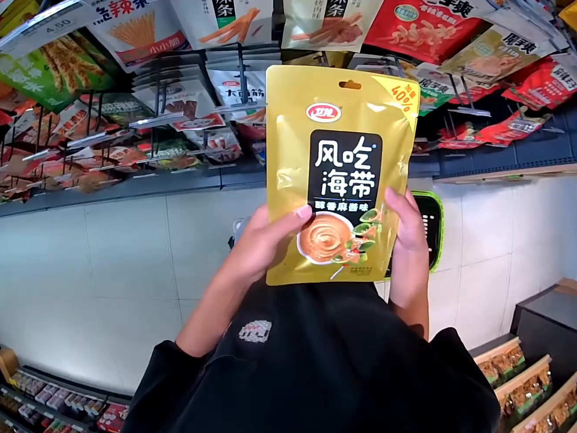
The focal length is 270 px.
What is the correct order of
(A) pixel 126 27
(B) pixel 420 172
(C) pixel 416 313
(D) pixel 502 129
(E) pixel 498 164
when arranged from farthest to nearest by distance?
(B) pixel 420 172 → (E) pixel 498 164 → (D) pixel 502 129 → (C) pixel 416 313 → (A) pixel 126 27

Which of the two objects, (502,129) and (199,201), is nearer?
(502,129)

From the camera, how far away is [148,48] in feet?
1.072

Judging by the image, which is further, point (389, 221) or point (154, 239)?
point (154, 239)

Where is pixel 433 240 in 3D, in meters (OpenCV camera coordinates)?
(0.670, 0.110, 1.111)

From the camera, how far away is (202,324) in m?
0.337

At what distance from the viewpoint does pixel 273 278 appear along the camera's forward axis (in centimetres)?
34.2

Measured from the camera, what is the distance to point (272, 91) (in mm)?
253

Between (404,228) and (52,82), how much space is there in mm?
564

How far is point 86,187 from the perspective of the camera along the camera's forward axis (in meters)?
1.000

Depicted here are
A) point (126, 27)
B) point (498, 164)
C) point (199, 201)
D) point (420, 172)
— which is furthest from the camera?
point (420, 172)

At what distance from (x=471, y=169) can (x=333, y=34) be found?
1.132 m

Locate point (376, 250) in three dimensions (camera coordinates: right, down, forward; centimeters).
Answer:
(11.6, 4.4, 33.9)

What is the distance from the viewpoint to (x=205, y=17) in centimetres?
26.7

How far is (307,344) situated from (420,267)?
195mm

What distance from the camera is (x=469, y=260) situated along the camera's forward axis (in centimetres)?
154.8

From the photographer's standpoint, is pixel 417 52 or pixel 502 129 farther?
pixel 502 129

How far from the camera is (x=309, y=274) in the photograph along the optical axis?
348mm

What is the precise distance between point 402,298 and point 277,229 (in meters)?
0.232

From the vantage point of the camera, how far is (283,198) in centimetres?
29.8

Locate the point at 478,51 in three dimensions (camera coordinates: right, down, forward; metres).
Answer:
(0.339, -0.278, 0.314)

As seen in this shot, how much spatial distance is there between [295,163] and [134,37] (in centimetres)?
31.2

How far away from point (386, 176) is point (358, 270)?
0.436 ft
